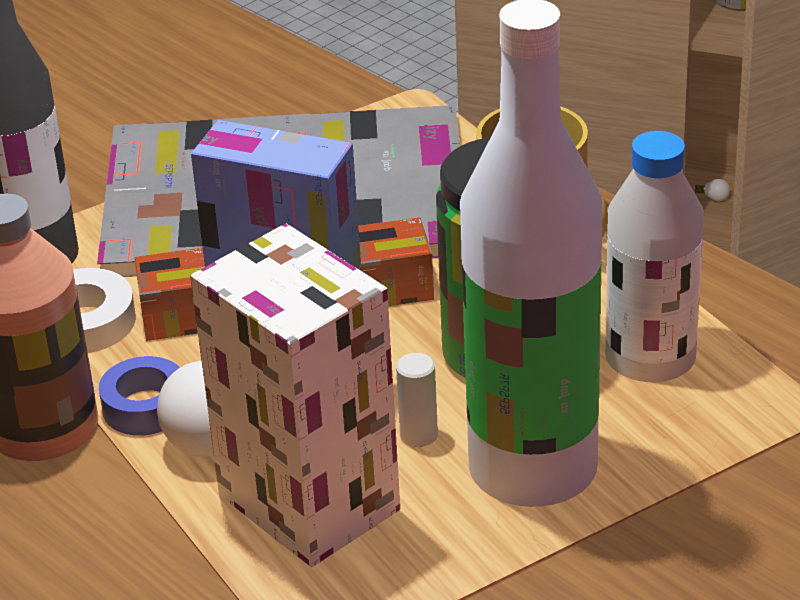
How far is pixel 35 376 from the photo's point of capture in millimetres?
1216

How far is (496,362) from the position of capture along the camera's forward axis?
3.764 feet

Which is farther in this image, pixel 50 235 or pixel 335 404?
pixel 50 235

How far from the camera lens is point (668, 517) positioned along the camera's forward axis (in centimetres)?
119.5

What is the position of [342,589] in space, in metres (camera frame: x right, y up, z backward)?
(-0.032, -0.160, -1.158)

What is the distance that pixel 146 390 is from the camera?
4.273 feet

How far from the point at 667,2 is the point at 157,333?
1.210 m

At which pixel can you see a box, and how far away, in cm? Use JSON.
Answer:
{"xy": [299, 391], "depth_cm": 109.6}

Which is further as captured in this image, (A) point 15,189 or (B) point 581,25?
(B) point 581,25

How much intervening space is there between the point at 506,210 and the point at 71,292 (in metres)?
0.276

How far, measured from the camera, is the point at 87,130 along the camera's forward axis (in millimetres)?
1547

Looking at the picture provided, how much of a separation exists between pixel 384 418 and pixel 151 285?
23.6cm

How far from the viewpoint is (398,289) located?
53.23 inches

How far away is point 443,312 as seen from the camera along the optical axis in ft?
4.201

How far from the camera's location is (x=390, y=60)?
3029mm

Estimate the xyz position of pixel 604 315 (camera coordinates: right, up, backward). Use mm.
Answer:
(131, -10, -1342)

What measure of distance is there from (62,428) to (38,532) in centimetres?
6.9

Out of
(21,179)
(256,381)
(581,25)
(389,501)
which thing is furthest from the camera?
(581,25)
